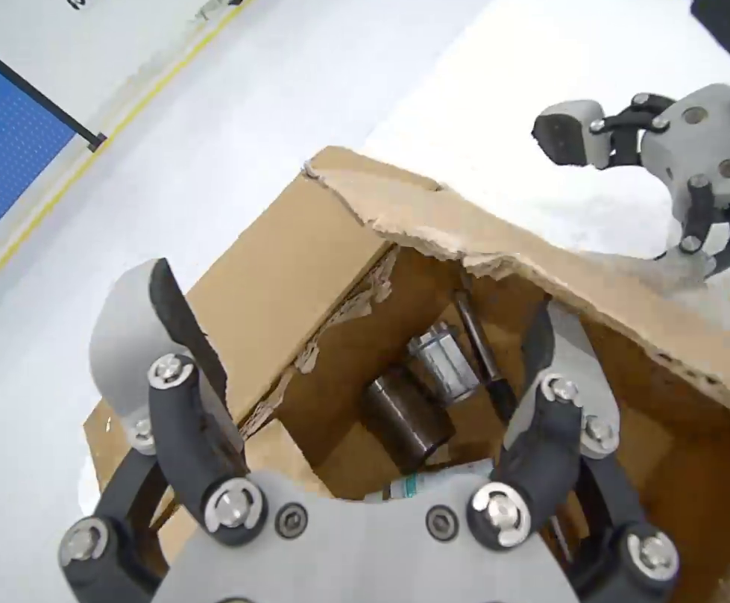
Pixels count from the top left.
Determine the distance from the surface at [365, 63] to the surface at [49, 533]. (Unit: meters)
roughly 2.3 m
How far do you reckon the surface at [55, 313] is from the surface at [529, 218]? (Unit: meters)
That's roughly 2.1 m.
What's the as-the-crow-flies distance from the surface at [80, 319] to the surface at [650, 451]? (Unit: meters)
The distance is about 2.0 m.
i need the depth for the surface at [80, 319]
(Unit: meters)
Its depth is about 1.6 m.
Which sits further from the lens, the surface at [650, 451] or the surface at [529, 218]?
Looks like the surface at [529, 218].
